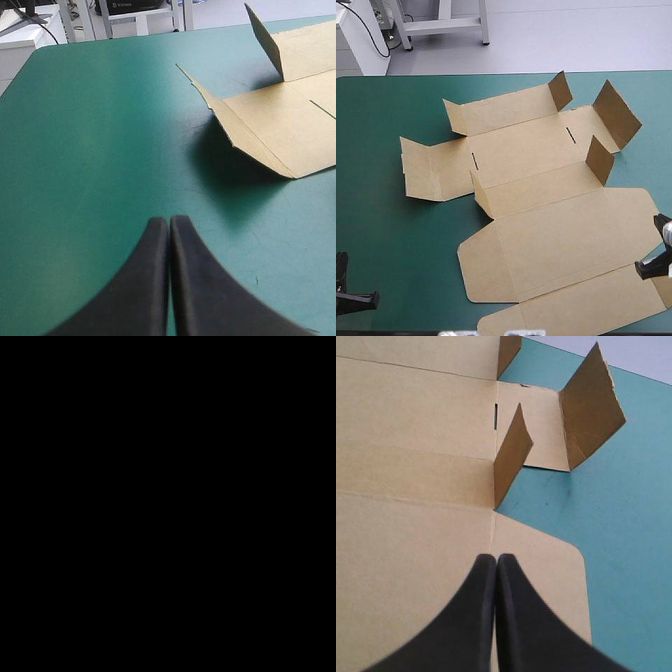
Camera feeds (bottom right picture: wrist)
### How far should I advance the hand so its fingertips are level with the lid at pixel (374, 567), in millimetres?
~178 millimetres

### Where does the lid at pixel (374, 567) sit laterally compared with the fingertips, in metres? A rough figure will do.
left: 0.11 metres

